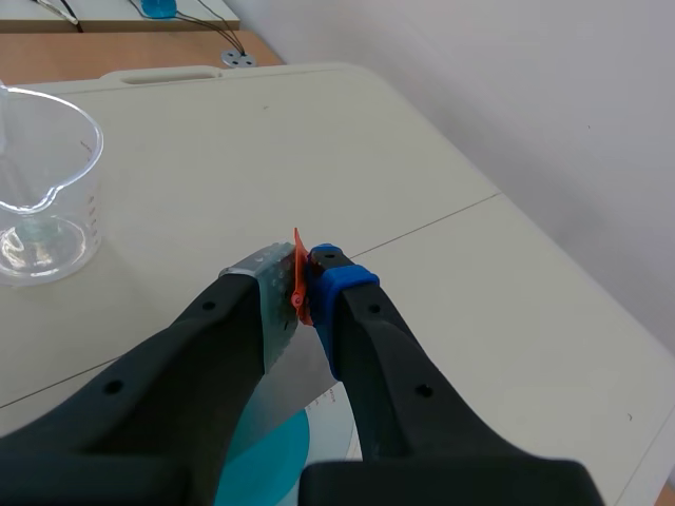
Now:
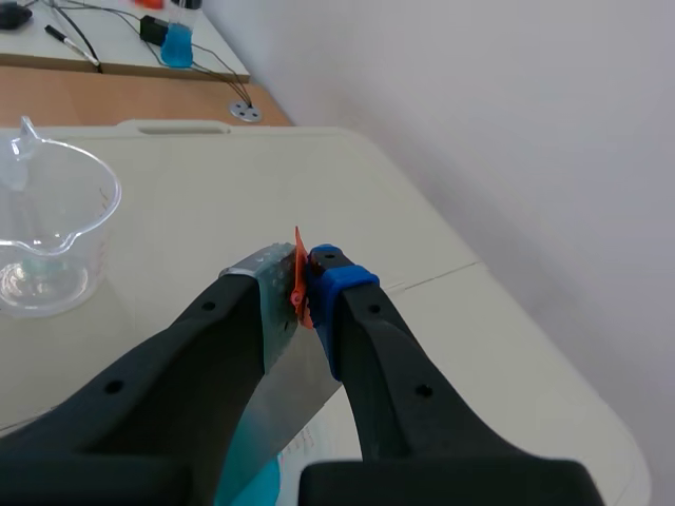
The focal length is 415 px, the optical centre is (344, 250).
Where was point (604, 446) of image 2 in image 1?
[643, 371]
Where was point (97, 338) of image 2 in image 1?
[103, 301]
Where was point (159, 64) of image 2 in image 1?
[141, 17]
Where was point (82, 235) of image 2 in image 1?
[64, 189]
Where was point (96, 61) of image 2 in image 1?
[74, 19]
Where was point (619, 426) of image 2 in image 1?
[658, 350]
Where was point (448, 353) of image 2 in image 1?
[474, 289]
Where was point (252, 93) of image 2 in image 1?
[243, 39]
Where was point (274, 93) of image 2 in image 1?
[267, 37]
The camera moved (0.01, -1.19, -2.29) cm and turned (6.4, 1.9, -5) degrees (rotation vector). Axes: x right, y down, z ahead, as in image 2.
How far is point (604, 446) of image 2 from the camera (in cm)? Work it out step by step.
In image 1: (643, 371)
Lens distortion: small
Without the rotation = (643, 371) rotated by (-6.4, -1.9, 5) degrees = (621, 446)
Disparity in x = 621 − 604 = 17 px
Pixels from centre = 621 − 344 = 277 px
Depth = (focal length × move right − pixels from centre × move ahead) / disparity = (415 × 0.01 − 277 × (-2.29)) / 17 = (4.15 − (-634.33)) / 17 = 638.48 / 17 = 37.6 cm
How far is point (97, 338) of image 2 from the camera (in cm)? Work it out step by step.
In image 1: (103, 301)
Lens distortion: small
Without the rotation = (103, 301) rotated by (-6.4, -1.9, 5) degrees = (74, 328)
Disparity in x = 74 − 97 = -23 px
Pixels from centre = 74 − 344 = -270 px
Depth = (focal length × move right − pixels from centre × move ahead) / disparity = (415 × 0.01 − (-270) × (-2.29)) / (-23) = (4.15 − 618.3) / (-23) = -614.15 / (-23) = 26.7 cm
